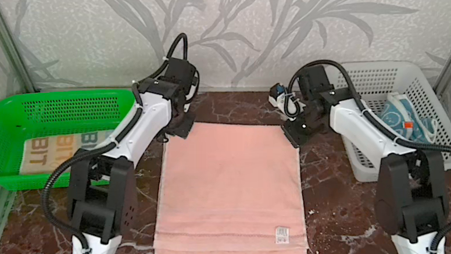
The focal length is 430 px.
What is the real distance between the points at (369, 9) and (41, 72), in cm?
91.1
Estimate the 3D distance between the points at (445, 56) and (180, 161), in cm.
79.7
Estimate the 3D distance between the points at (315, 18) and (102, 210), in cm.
75.0
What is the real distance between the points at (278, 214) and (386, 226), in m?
0.338
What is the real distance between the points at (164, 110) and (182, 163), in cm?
29.8
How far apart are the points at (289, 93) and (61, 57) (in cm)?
64.6
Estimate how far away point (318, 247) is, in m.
0.937
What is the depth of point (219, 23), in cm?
112.0
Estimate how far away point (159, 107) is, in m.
0.760
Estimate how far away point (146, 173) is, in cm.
106.4
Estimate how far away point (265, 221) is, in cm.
96.9
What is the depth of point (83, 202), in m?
0.652
